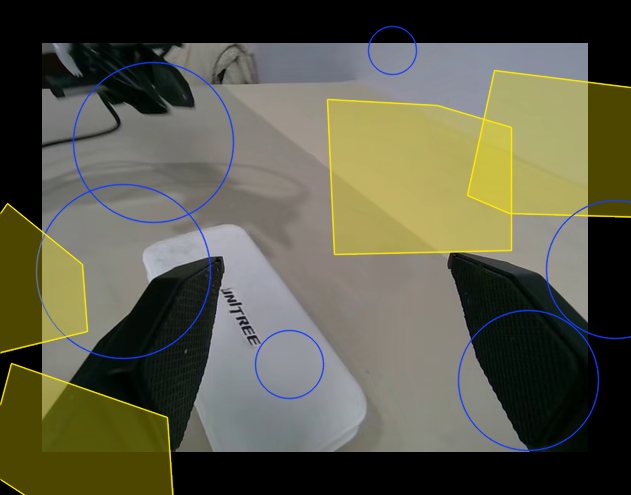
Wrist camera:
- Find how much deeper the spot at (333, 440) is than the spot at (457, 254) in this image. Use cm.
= 9.9
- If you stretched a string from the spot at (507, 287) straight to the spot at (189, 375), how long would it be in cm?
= 7.3
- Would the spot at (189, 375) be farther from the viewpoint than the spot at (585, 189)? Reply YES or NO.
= NO
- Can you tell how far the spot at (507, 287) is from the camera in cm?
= 7.3
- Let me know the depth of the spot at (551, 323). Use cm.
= 6.3
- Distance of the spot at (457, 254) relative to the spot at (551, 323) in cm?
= 3.7
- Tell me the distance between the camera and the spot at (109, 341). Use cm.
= 6.0
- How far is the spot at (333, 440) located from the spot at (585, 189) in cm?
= 65.1
